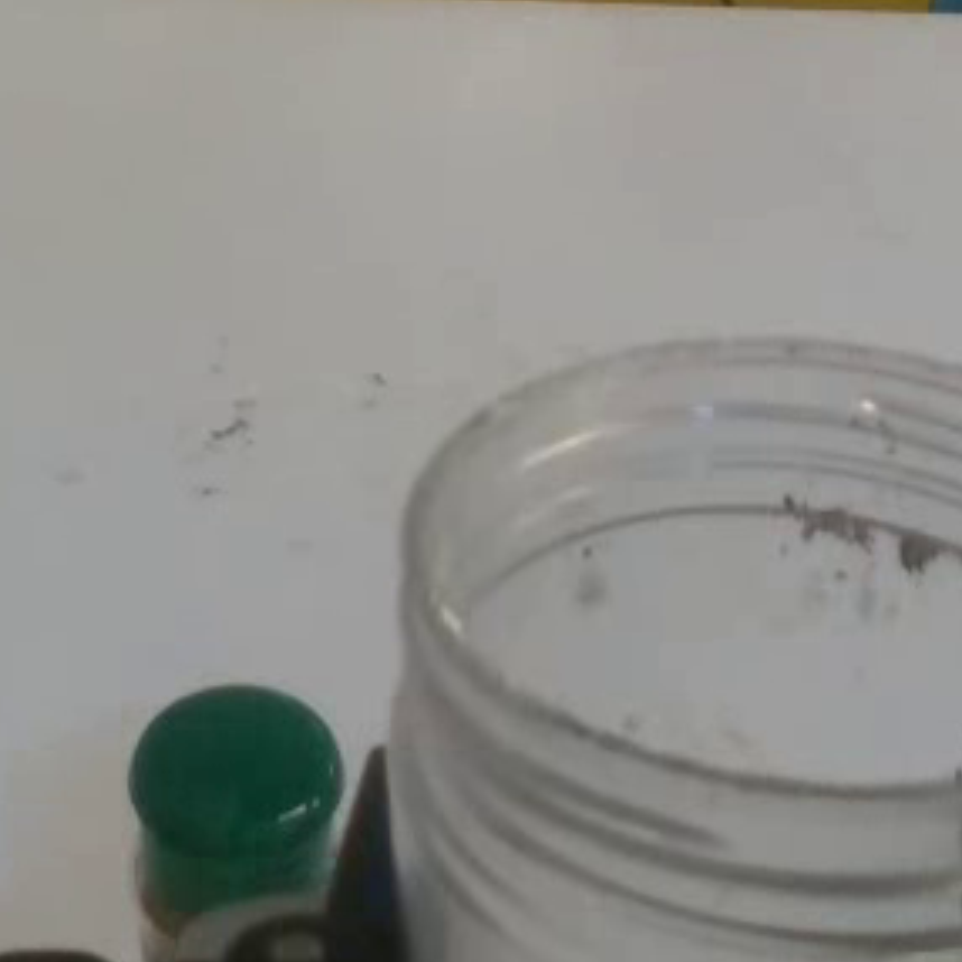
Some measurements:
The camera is 36.0 centimetres above the table.
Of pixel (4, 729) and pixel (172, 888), pixel (172, 888) is higher.
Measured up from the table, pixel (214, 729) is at 9.8 centimetres.
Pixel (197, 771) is 9.8 centimetres above the table.
